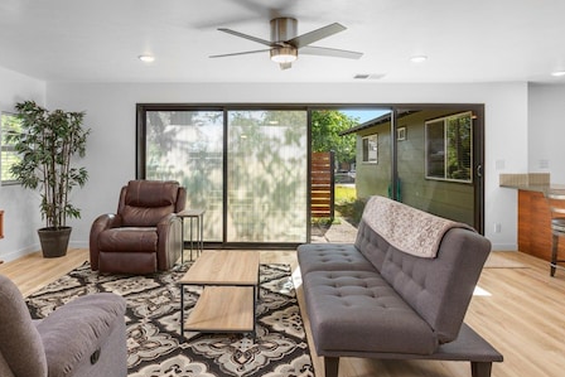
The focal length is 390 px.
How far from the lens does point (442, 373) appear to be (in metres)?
2.37

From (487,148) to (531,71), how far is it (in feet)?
3.85

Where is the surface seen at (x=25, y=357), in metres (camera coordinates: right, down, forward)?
(-0.76, 0.50, 1.19)

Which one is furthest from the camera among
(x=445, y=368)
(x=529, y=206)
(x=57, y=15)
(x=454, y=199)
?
(x=454, y=199)

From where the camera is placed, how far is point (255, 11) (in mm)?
2833

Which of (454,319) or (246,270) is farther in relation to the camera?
(246,270)

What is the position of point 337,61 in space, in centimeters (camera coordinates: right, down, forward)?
(60, -140, 425)

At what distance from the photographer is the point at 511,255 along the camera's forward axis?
5379 millimetres

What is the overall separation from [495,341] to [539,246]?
301cm

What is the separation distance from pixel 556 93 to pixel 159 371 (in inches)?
249

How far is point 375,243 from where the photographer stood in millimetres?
3297

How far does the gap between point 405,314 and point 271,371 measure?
867 mm

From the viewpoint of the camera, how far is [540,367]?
2461mm

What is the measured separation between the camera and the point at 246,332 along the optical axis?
2.80 meters

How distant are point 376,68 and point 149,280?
353 centimetres

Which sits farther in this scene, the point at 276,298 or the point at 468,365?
the point at 276,298

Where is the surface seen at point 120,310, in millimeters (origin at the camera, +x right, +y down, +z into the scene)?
(-755, 566, 1854)

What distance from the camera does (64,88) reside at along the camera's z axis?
5496mm

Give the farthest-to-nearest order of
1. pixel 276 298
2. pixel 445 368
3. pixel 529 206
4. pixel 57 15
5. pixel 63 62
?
pixel 529 206
pixel 63 62
pixel 276 298
pixel 57 15
pixel 445 368

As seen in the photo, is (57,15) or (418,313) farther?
(57,15)

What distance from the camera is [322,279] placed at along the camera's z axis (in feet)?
9.19

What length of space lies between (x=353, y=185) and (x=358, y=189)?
73 centimetres

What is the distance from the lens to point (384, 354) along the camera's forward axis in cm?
208
